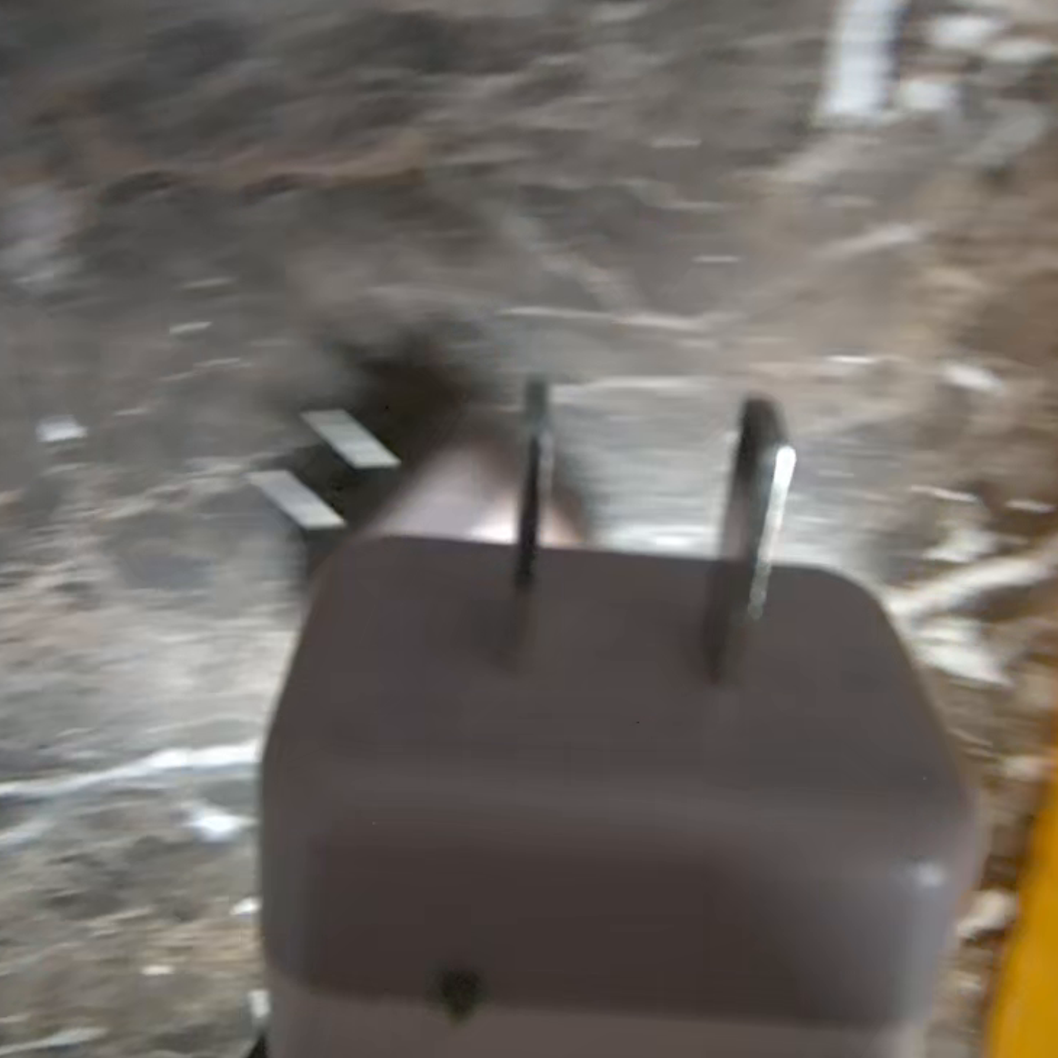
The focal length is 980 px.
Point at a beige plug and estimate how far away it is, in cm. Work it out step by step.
Pixel: (602, 876)
Edges: (261, 851), (980, 851)
Size in the image = 980 - 261 = 719 px
Actual size ~ 4.3 cm
Distance from the camera = focal length * actual size / size in the image = 980 * 4.3 / 719 = 5.9 cm
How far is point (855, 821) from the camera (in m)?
0.058
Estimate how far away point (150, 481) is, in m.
0.167
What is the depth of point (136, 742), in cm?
18.1
